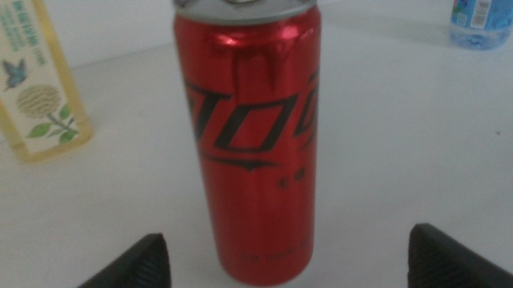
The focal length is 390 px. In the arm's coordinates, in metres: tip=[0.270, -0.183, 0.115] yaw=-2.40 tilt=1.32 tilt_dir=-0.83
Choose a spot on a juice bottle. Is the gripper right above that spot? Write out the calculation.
Juice bottle: pixel (36, 83)
Going straight down, the gripper lands: below the picture
Error right in the picture ≈ -0.179 m
Error up in the picture ≈ 0.187 m
Picture right, in the arm's axes = (cos(yaw), sin(yaw)) = (cos(-2.40), sin(-2.40)) = (-0.737, -0.675)
Picture up, in the arm's axes = (-sin(yaw), cos(yaw)) = (0.675, -0.737)
Move = error right * picture right + error up * picture up = -0.179 * (-0.737, -0.675) + 0.187 * (0.675, -0.737) = (0.258, -0.017) m
Target = tip + move = (0.270, -0.183) + (0.258, -0.017) = (0.528, -0.200) m
Length of the move = sqrt(0.258^2 + (-0.017)^2) = 0.259 m
Lined up (within 0.02 m)? 0.259 >= 0.02, so no
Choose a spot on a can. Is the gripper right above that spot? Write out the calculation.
Can: pixel (248, 138)
Going straight down, the gripper lands: below the picture
Error right in the picture ≈ -0.015 m
Error up in the picture ≈ 0.050 m
Picture right, in the arm's axes = (cos(yaw), sin(yaw)) = (cos(-2.40), sin(-2.40)) = (-0.737, -0.675)
Picture up, in the arm's axes = (-sin(yaw), cos(yaw)) = (0.675, -0.737)
Move = error right * picture right + error up * picture up = -0.015 * (-0.737, -0.675) + 0.050 * (0.675, -0.737) = (0.045, -0.027) m
Target = tip + move = (0.270, -0.183) + (0.045, -0.027) = (0.315, -0.210) m
Length of the move = sqrt(0.045^2 + (-0.027)^2) = 0.052 m
Lined up (within 0.02 m)? 0.052 >= 0.02, so no
